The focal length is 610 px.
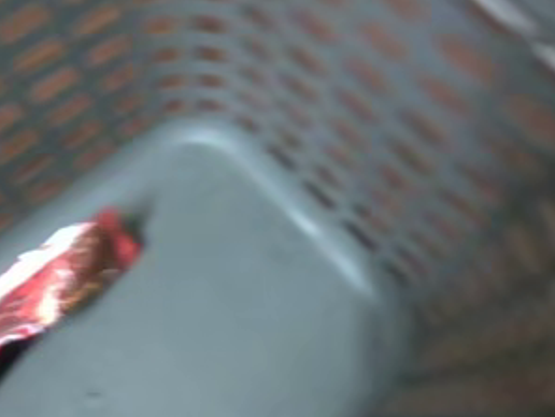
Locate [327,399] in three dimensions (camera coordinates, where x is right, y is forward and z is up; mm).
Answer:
(28, 332, -106)

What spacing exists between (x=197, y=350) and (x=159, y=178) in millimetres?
102

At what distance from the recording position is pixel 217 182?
371 millimetres

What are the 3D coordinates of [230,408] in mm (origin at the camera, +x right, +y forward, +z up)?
(-26, 331, -111)

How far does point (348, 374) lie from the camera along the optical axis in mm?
336

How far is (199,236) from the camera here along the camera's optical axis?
0.364 meters

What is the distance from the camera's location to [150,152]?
34.7 cm

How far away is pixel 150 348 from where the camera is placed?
1.117 ft

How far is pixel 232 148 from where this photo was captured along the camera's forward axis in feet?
1.197

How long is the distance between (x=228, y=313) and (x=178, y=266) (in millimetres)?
41

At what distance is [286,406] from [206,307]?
0.073m

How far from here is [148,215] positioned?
36.0cm

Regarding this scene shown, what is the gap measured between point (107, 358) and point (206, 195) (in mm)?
111

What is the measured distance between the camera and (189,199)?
366mm

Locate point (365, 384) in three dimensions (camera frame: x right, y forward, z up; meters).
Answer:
(0.048, 0.332, -0.098)

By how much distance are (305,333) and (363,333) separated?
3.3 cm

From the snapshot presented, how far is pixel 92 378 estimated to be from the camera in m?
0.332
